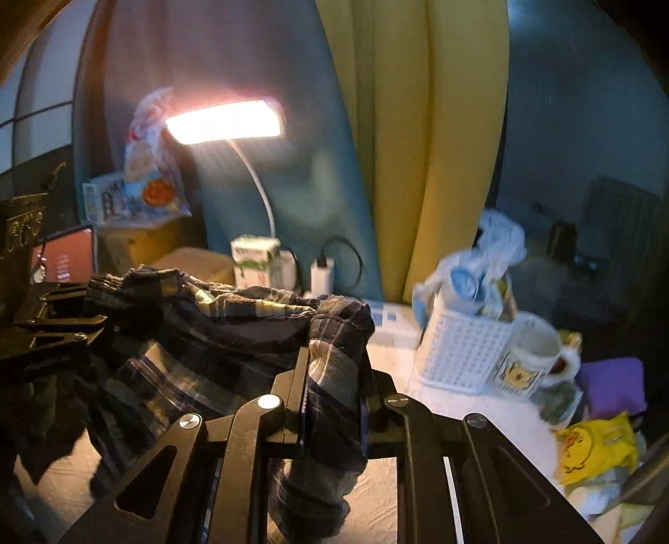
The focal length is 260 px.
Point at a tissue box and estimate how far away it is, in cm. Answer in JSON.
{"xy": [256, 255], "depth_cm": 35.3}
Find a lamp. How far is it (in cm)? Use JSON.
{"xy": [233, 121], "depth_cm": 22.0}
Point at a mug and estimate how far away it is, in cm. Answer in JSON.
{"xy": [533, 348], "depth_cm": 22.4}
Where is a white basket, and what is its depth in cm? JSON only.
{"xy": [460, 348], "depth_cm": 23.7}
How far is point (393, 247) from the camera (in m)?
0.330
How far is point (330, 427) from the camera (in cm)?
7.7
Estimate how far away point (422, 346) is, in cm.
29.9
